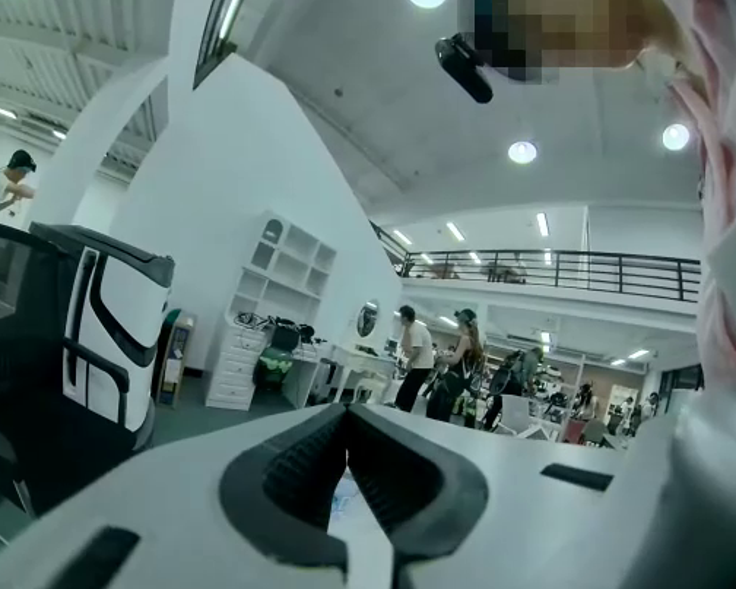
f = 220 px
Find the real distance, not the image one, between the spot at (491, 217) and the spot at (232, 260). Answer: Around 6.51 m.
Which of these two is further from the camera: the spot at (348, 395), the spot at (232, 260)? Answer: My answer is the spot at (348, 395).
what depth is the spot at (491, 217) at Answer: I'd say 5.80 m.
